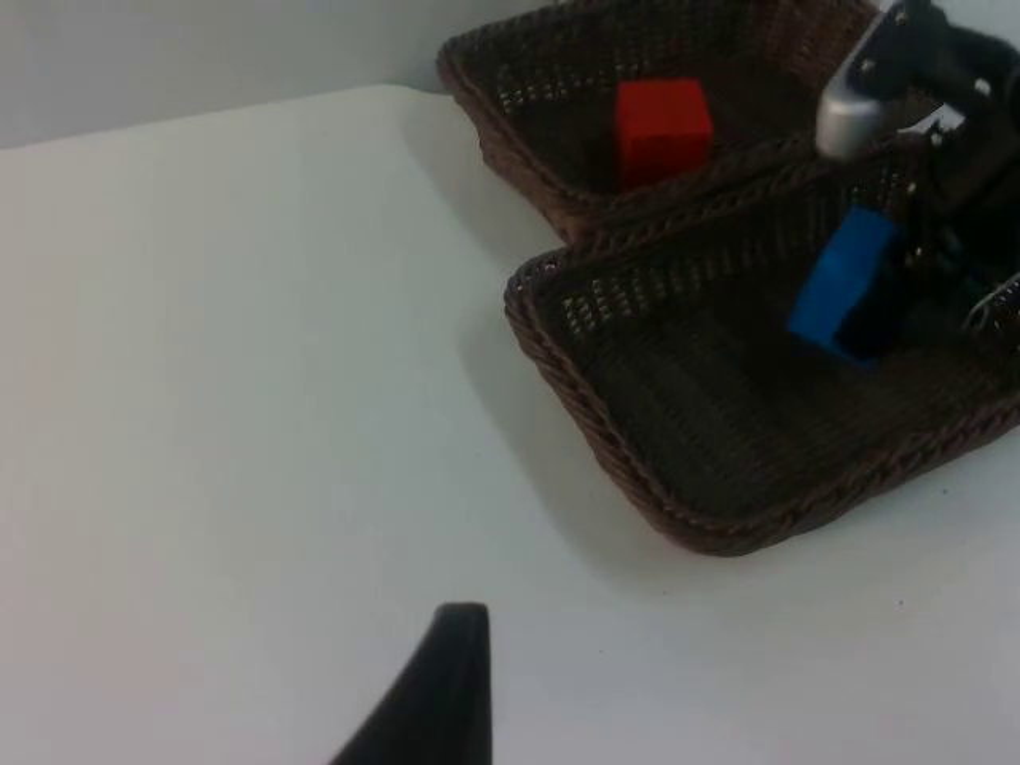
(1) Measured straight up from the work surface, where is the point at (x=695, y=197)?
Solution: Approximately 68 mm
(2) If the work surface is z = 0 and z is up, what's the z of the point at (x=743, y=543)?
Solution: Approximately 60 mm
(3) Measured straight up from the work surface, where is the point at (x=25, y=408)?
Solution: Approximately 0 mm
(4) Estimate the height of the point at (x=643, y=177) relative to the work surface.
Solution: Approximately 39 mm
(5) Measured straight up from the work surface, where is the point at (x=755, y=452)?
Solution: Approximately 15 mm
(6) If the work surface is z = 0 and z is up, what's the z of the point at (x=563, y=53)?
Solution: Approximately 50 mm
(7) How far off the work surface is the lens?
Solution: Approximately 420 mm
